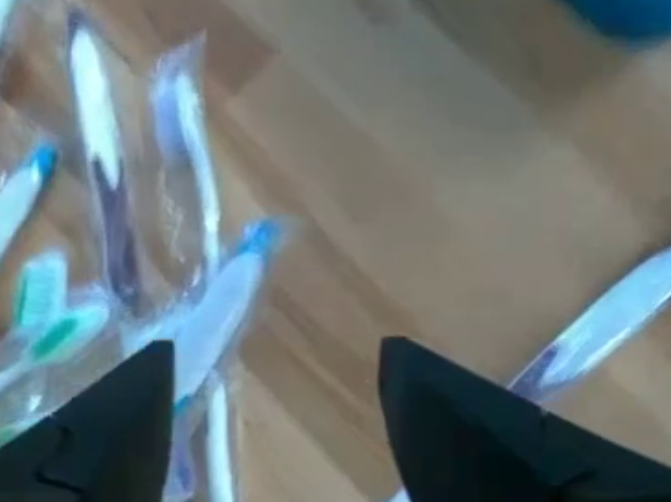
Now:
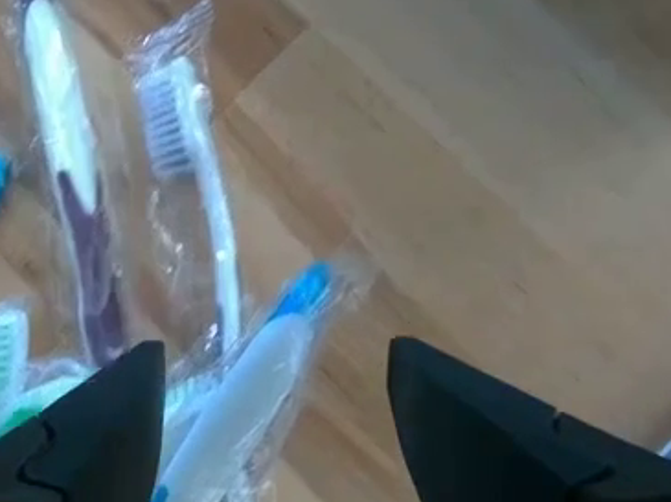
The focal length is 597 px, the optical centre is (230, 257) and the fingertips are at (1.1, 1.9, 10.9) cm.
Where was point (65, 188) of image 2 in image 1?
[97, 171]
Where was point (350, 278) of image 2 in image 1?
[292, 232]
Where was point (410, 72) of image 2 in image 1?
[352, 88]
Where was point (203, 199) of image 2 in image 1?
[196, 181]
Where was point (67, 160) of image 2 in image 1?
[99, 152]
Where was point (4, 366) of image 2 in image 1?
[50, 295]
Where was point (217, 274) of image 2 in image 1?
[205, 236]
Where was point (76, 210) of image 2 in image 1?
[104, 187]
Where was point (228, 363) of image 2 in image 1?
[207, 292]
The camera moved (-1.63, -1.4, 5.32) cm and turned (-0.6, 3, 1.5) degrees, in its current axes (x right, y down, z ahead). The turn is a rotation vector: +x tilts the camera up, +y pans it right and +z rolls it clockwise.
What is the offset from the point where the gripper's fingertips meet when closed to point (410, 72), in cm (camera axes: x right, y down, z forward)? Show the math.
Match in image 1: (352, 88)
Lens distortion: small
Without the rotation = (352, 88) rotated by (0.6, -3, -1.5) degrees = (316, 80)
Disparity in x = 316 - 410 = -94 px
Pixels from centre = 316 - 230 = 86 px
Depth = (focal length * move right - pixels from centre * move ahead) / disparity = (597 * (-1.63) - 86 * 5.32) / (-94) = (-973.11 - 457.52) / (-94) = -1430.63 / (-94) = 15.2 cm
Right of the camera = (x - centre x) * depth / focal length = (410 - 230) * 15.2 / 597 = 4.6 cm
Down from the camera = (y - centre y) * depth / focal length = (72 - 257) * 15.2 / 597 = -4.7 cm
Offset = (right, down, depth) - fingertips = (4.6, -4.7, 15.2) - (1.1, 1.9, 10.9) = (3.5, -6.6, 4.3) cm
Would closing now pinch that exact spot? no
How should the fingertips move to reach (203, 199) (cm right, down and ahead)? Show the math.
Match in image 1: (196, 181)
Lens distortion: small
Without the rotation = (196, 181) rotated by (0.6, -3, -1.5) degrees = (162, 176)
Disparity in x = 162 - 203 = -41 px
Pixels from centre = 162 - 230 = -68 px
Depth = (focal length * move right - pixels from centre * move ahead) / disparity = (597 * (-1.63) - (-68) * 5.32) / (-41) = (-973.11 - (-361.76)) / (-41) = -611.35 / (-41) = 14.9 cm
Right of the camera = (x - centre x) * depth / focal length = (203 - 230) * 14.9 / 597 = -0.7 cm
Down from the camera = (y - centre y) * depth / focal length = (199 - 257) * 14.9 / 597 = -1.4 cm
Offset = (right, down, depth) - fingertips = (-0.7, -1.4, 14.9) - (1.1, 1.9, 10.9) = (-1.8, -3.3, 4.0) cm
Would closing now pinch that exact spot? no
